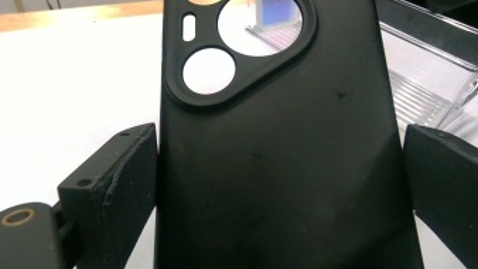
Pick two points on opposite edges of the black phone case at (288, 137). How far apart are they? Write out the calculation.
Physical size ≈ 7.4 cm
Edges: (161, 137), (398, 137)
Size in pixels = 398 − 161 = 237 px
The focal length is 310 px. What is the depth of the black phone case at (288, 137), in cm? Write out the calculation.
Depth = focal length × physical size / size in pixels = 310 × 7.4 / 237 = 9.7 cm
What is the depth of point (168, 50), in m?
0.10
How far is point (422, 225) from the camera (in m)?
0.20
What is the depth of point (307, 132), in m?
0.10
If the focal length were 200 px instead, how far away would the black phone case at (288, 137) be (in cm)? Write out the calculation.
Depth = focal length × physical size / size in pixels = 200 × 7.4 / 237 = 6.2 cm
